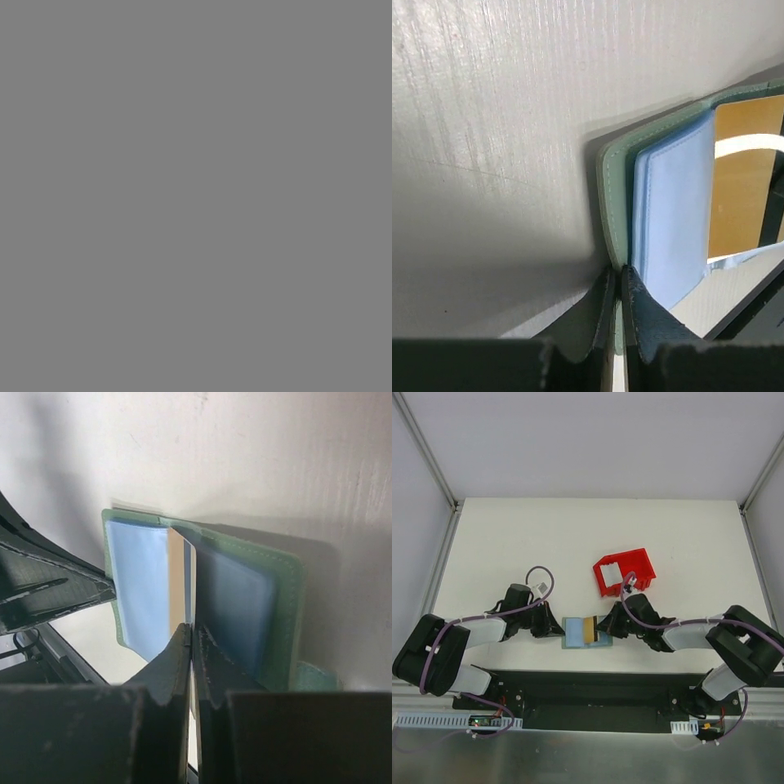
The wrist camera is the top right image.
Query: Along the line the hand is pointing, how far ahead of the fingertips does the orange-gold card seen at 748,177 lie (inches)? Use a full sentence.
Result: In the pointing direction, the distance still to close between the jaws and the orange-gold card seen at 748,177 is 2.1 inches.
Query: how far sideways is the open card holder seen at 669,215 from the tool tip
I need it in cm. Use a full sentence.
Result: Seen from the wrist camera, the open card holder seen at 669,215 is offset from the fingertips by 2.0 centimeters to the right.
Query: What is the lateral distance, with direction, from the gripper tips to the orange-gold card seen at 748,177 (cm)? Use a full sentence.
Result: Laterally, the orange-gold card seen at 748,177 lies away from the gripper tips by 6.2 centimeters to the right.
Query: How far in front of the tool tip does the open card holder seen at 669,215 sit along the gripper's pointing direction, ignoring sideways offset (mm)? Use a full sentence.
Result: Measured along the approach axis, the fingertips are short of the open card holder seen at 669,215 by 17 millimeters.
